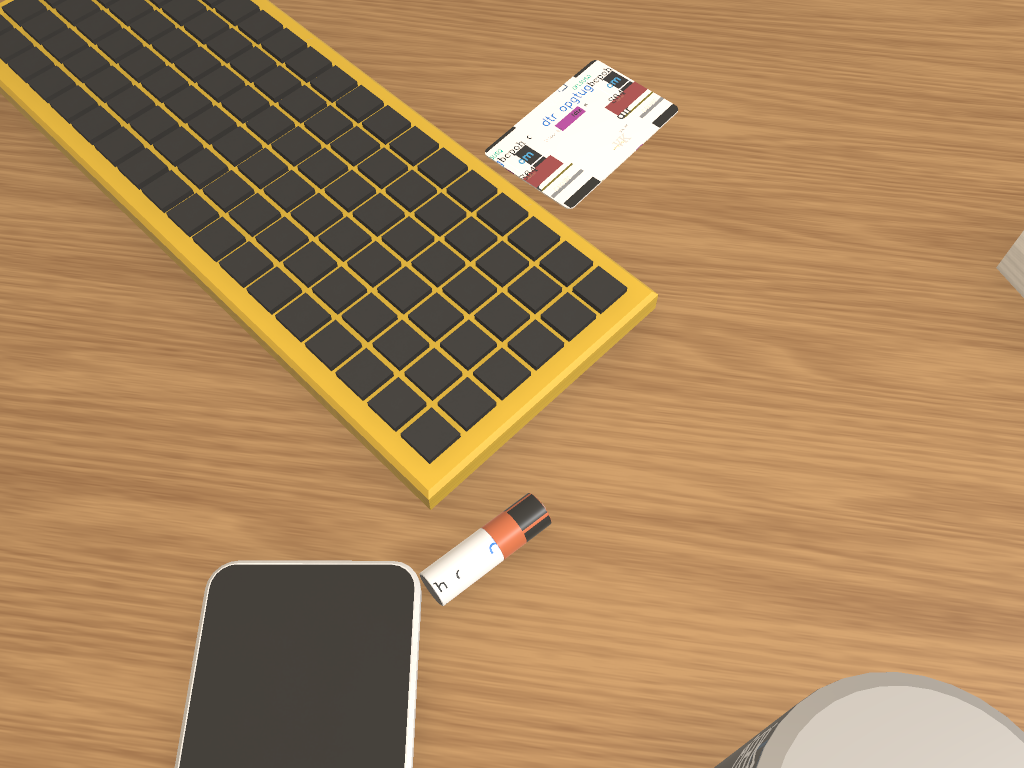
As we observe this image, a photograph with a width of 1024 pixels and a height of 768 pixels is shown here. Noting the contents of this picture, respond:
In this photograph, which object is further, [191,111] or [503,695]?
[191,111]

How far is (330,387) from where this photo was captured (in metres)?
0.36

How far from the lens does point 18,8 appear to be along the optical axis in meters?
0.47

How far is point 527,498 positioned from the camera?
13.46 inches

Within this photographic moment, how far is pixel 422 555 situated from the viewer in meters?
0.34

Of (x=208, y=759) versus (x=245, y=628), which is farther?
(x=245, y=628)

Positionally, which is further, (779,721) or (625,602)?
(625,602)

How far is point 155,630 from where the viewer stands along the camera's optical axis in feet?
1.08

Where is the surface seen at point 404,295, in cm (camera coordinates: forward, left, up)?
(38.2, 4.4, 3.6)

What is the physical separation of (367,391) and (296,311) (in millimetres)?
49

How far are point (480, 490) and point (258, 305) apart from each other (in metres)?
0.12

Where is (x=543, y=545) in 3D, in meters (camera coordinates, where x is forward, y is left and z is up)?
(0.347, -0.012, -0.060)

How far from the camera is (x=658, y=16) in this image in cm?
49.4

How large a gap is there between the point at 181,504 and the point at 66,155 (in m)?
0.19

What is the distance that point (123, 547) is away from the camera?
346 millimetres

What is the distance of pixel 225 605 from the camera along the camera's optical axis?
1.070 ft

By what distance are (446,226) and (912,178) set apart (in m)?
0.22
